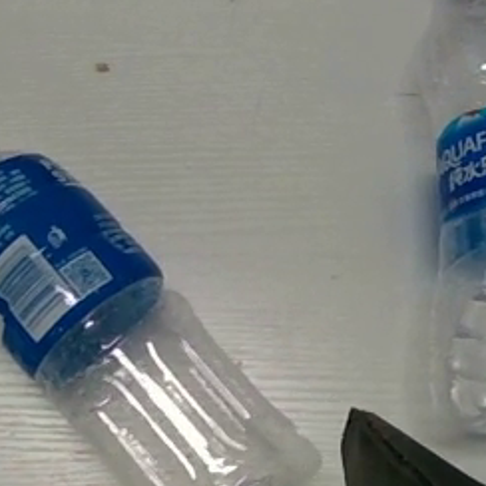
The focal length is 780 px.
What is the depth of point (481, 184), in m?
0.294
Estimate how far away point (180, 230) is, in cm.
34.7
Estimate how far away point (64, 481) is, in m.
0.319
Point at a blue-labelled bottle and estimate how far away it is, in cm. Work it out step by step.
Pixel: (76, 301)
Endpoints: (32, 376), (158, 266)
Apparent span = √((158 - 32)² + (376 - 266)²) = 167 px
True span ≈ 6.2 cm
Distance from the camera = focal length × true span / apparent span = 780 × 6.2 / 167 = 29.0 cm
